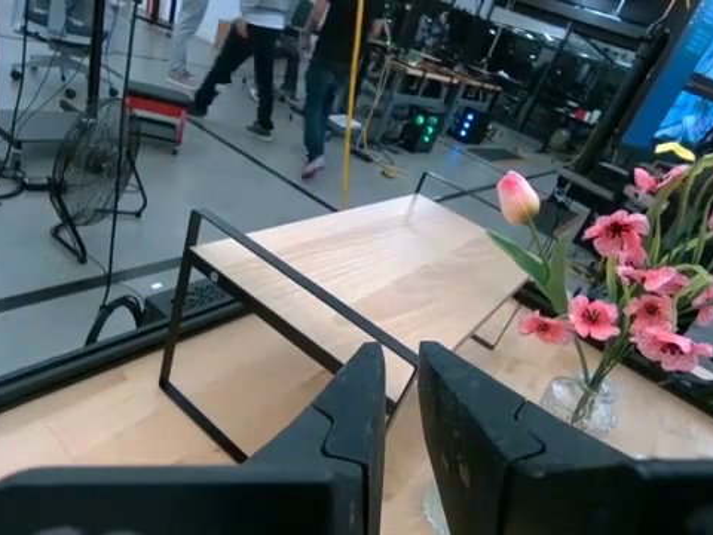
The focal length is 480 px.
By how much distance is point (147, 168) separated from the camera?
9.284 feet

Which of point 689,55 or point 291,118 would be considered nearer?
point 689,55

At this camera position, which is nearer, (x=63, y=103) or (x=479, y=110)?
(x=63, y=103)

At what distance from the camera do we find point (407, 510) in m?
0.403

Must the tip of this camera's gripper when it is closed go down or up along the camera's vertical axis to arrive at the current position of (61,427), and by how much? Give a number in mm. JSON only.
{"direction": "down", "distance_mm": 103}

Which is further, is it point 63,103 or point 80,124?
point 63,103

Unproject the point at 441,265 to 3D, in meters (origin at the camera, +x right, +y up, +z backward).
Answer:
(0.086, 0.002, -0.489)

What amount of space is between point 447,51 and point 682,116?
10.589ft

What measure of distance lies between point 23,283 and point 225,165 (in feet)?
5.558

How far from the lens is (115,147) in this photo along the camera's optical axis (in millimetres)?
2035

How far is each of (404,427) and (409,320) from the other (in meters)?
0.163

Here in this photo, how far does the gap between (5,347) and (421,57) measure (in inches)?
132.58

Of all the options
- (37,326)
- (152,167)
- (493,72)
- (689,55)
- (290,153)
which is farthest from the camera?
(493,72)

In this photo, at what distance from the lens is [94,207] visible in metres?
2.089

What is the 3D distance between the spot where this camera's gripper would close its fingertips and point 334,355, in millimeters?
207

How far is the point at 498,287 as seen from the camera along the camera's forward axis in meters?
0.488

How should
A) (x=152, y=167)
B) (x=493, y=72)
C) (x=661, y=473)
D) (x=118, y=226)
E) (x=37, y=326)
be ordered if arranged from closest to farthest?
(x=661, y=473), (x=37, y=326), (x=118, y=226), (x=152, y=167), (x=493, y=72)

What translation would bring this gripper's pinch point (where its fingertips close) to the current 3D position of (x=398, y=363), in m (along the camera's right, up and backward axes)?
(0.019, -0.044, -0.214)

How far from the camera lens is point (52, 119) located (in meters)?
2.698

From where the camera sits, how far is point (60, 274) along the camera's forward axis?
1841 millimetres

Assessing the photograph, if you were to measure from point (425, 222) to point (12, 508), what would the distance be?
562 mm

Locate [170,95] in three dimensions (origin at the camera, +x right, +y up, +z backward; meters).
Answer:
(-1.177, 1.082, -3.025)

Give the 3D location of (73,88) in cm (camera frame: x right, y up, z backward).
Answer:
(-187.1, 118.3, -315.2)

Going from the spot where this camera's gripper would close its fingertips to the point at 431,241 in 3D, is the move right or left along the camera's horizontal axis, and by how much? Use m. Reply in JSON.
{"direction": "right", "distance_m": 0.074}

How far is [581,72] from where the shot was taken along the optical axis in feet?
13.077

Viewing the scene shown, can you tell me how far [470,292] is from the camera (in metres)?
0.458

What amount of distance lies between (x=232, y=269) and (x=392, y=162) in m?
3.853
